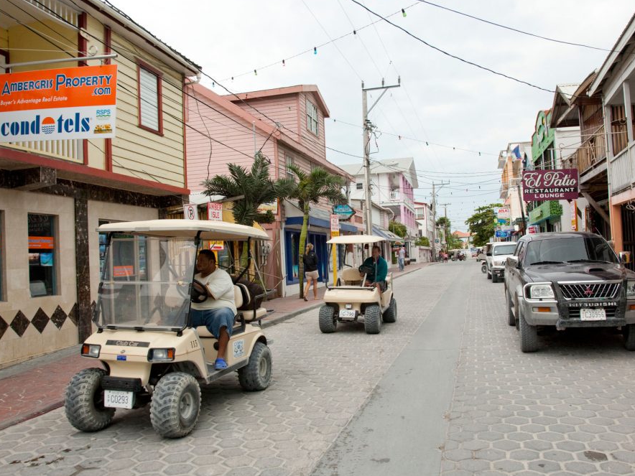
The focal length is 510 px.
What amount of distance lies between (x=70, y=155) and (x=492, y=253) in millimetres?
20397

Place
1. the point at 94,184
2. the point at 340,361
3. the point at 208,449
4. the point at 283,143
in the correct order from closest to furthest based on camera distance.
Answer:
the point at 208,449 → the point at 340,361 → the point at 94,184 → the point at 283,143

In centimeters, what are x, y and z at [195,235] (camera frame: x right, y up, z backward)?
(-136, 3, -572)

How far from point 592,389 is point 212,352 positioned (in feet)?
14.6

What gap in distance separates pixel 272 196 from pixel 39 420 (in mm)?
9548

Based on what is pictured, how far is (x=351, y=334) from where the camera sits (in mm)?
10685

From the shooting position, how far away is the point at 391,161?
63445mm

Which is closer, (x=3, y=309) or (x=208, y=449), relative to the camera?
(x=208, y=449)

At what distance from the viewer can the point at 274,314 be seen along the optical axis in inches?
550

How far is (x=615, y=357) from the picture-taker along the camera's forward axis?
24.5ft

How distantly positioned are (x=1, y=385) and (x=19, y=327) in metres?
1.60

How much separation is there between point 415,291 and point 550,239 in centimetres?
1171

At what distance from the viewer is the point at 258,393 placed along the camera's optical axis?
6418 mm

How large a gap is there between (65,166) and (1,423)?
4.67 meters

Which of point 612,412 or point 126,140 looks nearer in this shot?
point 612,412

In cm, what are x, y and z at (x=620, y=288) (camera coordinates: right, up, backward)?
(446, -74, -736)

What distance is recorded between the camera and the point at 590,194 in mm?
18466

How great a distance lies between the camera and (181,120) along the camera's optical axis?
43.8 ft

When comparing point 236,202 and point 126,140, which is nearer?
point 126,140

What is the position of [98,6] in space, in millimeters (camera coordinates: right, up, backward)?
(-4308, 4577, -10089)

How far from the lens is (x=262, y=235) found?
6.68 meters

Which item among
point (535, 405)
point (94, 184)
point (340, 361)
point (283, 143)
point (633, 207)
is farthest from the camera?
point (283, 143)

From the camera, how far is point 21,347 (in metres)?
8.50
